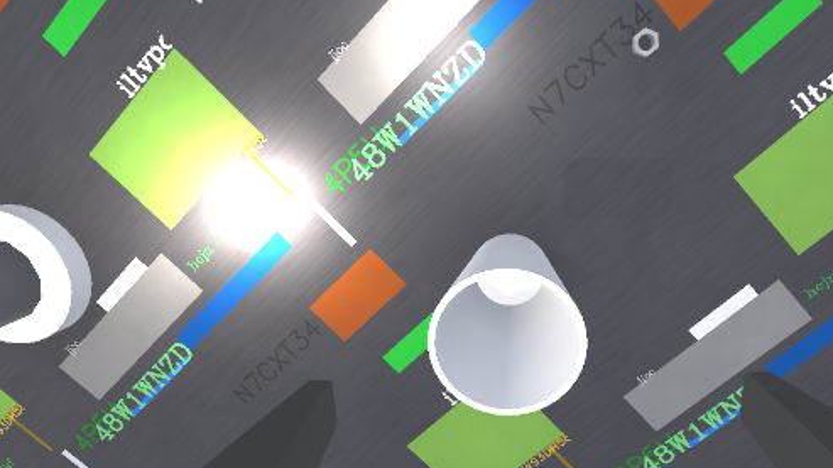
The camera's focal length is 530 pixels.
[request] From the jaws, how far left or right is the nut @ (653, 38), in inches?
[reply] 3.0 in right
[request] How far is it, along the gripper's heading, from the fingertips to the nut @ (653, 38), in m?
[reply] 0.193 m
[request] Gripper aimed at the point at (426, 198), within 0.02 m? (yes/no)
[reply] no
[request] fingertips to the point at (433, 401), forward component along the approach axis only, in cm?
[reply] 20.1 cm
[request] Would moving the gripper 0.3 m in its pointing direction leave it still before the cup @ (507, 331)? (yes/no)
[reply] no
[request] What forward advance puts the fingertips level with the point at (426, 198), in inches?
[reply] 8.0 in
